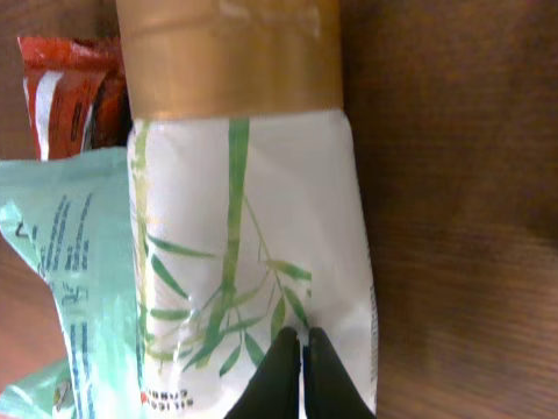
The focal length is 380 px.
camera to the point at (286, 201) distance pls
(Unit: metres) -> 0.087 metres
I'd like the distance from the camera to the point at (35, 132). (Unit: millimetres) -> 153 millimetres
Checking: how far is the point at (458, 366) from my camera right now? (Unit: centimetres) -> 9.5 centimetres
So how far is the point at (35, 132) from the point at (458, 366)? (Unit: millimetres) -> 170 millimetres
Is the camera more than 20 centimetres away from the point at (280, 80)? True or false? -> false
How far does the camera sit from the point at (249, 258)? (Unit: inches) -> 3.5 inches
